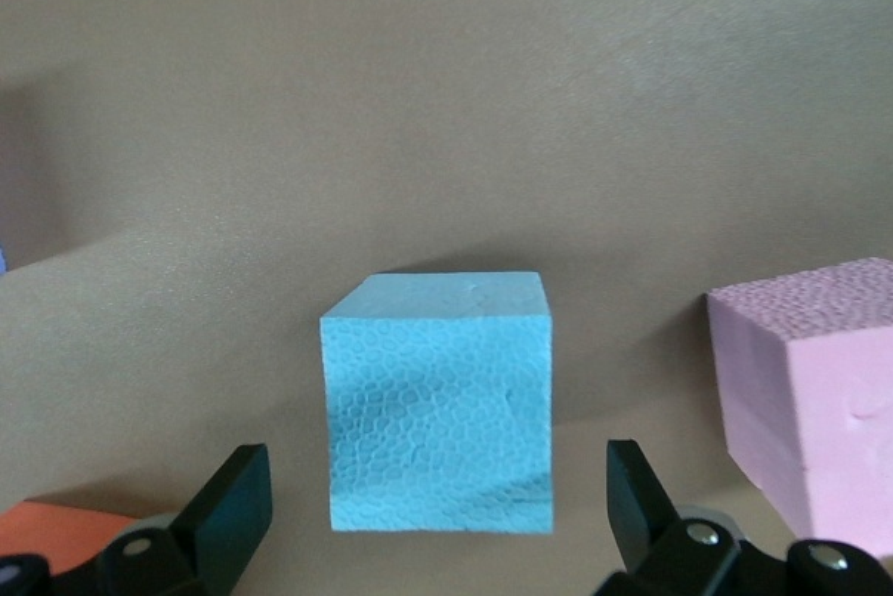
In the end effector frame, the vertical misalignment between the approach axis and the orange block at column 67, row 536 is 53 mm down.
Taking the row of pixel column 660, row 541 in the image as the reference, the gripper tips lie above it.
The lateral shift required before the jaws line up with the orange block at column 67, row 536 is 140 mm left.
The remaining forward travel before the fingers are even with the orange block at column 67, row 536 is 40 mm.
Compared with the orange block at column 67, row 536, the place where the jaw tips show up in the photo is higher.
